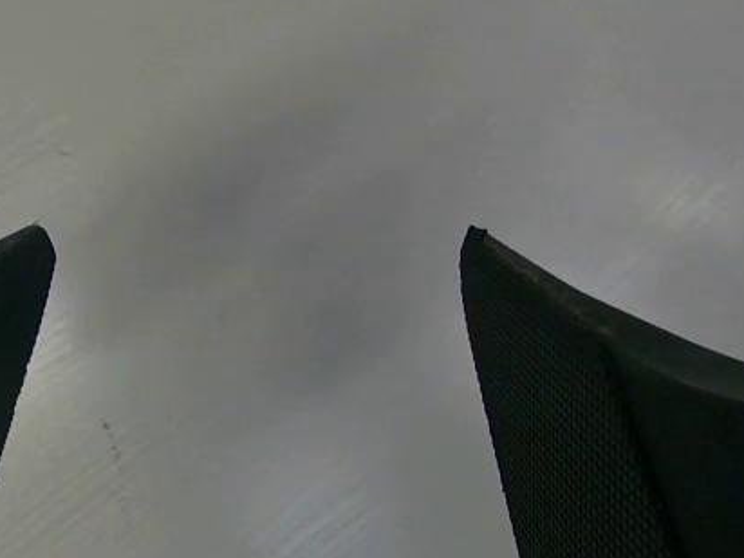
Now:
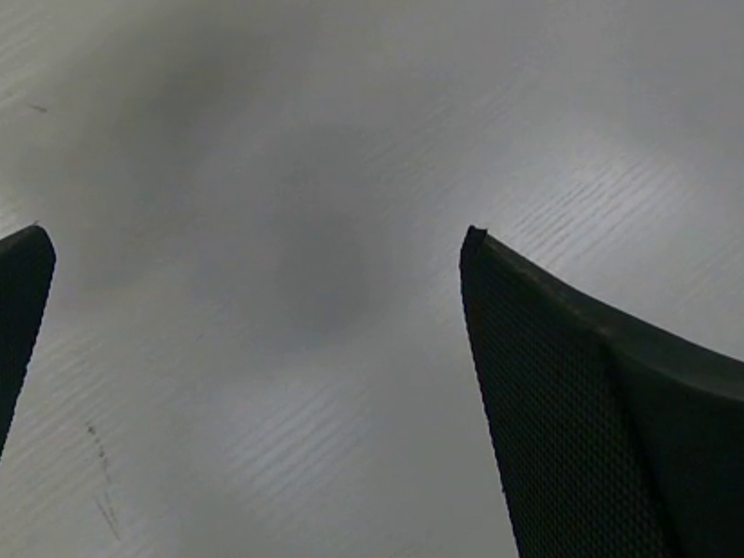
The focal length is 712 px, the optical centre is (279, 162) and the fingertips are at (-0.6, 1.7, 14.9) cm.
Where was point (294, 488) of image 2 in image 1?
[296, 491]
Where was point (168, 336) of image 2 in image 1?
[179, 360]
